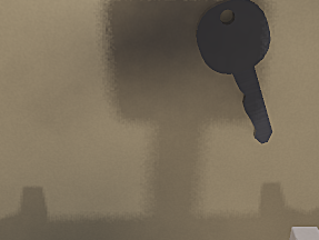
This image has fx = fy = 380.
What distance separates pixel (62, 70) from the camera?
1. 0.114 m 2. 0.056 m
1. 0.114 m
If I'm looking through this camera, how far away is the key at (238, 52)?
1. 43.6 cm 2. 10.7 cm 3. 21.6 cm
2. 10.7 cm
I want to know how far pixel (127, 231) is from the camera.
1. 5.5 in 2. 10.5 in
1. 5.5 in
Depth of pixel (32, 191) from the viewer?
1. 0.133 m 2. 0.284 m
1. 0.133 m
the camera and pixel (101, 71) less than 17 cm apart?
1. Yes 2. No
1. Yes
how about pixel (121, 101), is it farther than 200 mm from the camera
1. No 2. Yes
1. No
